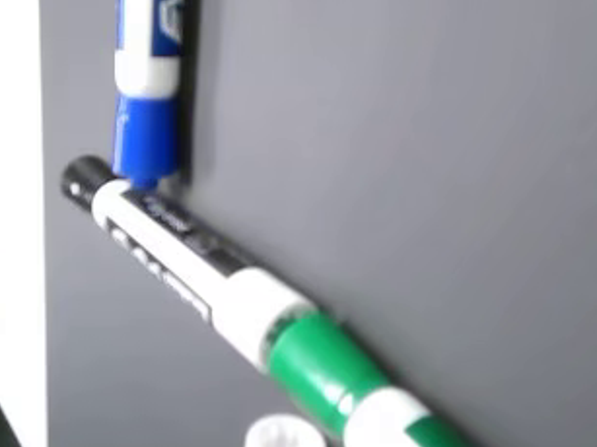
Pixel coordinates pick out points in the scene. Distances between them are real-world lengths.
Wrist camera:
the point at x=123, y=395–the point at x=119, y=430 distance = 1.9 cm
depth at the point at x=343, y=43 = 13.0 cm
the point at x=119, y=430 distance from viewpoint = 27.1 cm
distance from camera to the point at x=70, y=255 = 28.3 cm
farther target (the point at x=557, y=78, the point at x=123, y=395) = the point at x=123, y=395
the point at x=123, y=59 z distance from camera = 17.7 cm
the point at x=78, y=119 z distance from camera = 25.2 cm
